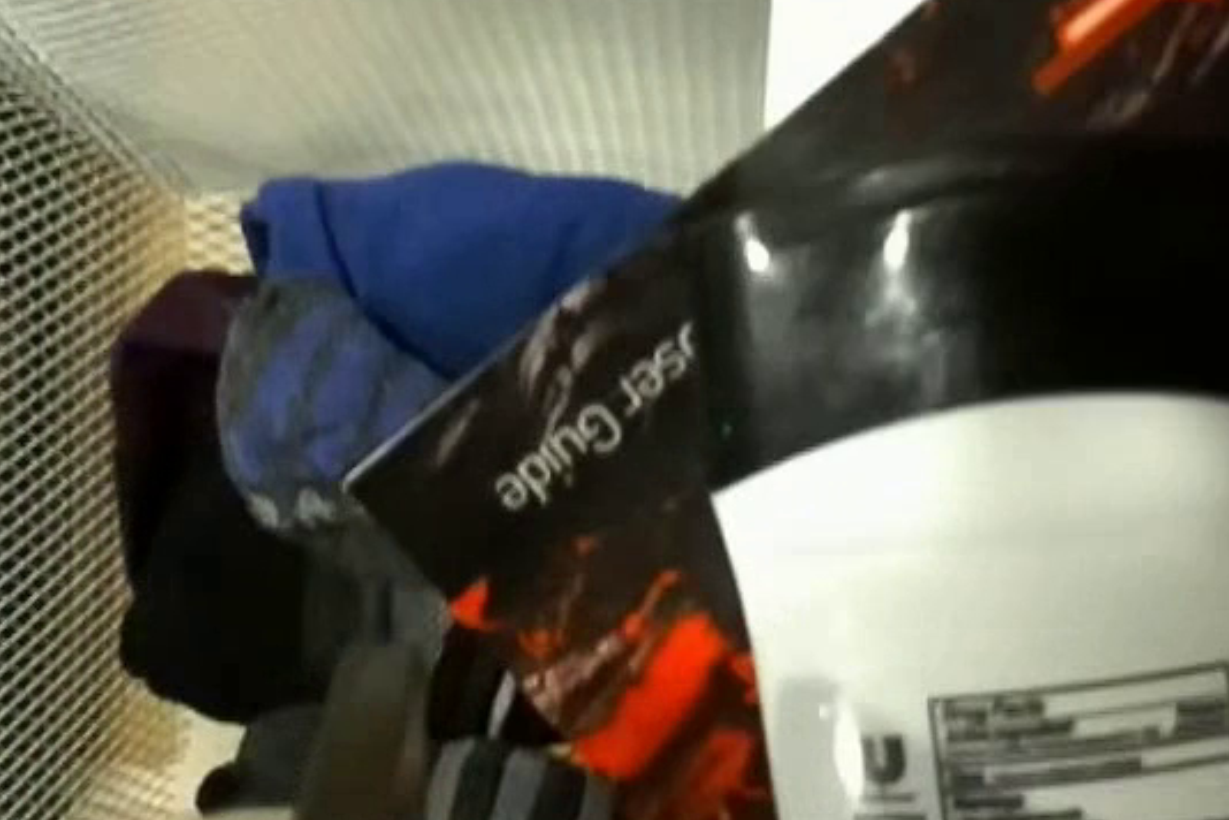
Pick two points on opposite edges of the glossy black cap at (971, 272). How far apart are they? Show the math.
Physical span ≈ 2.9 cm
Opposite edges: (953, 148), (991, 401)
Apparent span = sqrt((991 - 953)^2 + (401 - 148)^2) = 256 px
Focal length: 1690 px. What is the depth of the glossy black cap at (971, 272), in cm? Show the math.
Distance from the camera = focal length * physical span / apparent span = 1690 * 2.9 / 256 = 19.1 cm
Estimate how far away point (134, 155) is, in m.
0.407
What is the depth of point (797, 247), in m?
0.197
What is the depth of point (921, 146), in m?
0.214
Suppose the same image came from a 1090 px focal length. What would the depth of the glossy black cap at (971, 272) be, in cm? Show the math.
Distance from the camera = focal length * physical span / apparent span = 1090 * 2.9 / 256 = 12.3 cm
